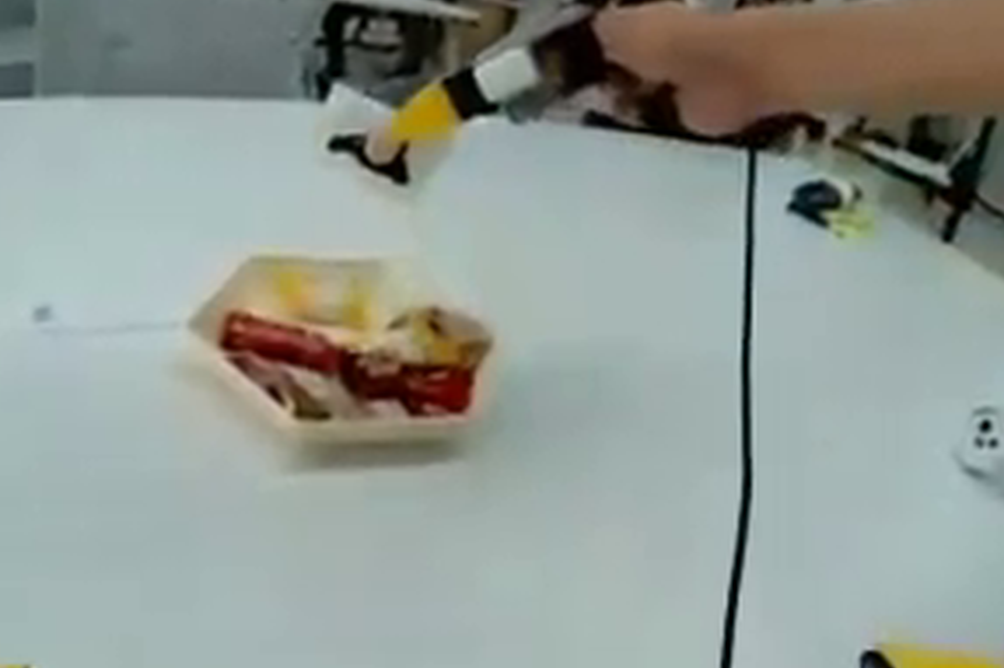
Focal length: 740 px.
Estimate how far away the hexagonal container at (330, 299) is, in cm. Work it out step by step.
Physical size ≈ 20.6 cm
Opposite edges: (194, 354), (495, 354)
Size in pixels = 495 - 194 = 301 px
Distance from the camera = focal length × physical size / size in pixels = 740 × 20.6 / 301 = 50.6 cm
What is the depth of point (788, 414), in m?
0.605
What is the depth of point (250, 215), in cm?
71.2
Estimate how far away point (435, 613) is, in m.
0.350
